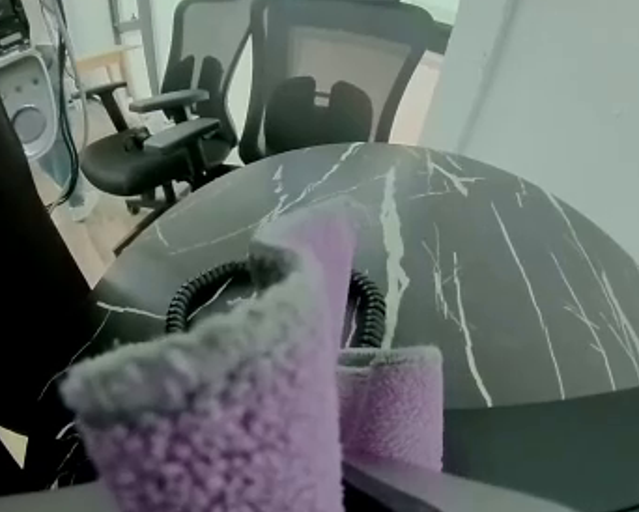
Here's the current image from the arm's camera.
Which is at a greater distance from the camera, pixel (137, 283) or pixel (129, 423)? Pixel (137, 283).
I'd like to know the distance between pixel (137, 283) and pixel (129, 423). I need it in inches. Approximately 7.2 inches.
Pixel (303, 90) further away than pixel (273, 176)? Yep.
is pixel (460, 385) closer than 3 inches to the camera Nope.
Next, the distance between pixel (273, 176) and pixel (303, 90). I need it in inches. Approximately 25.3 inches.
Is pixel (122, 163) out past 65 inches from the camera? Nope.
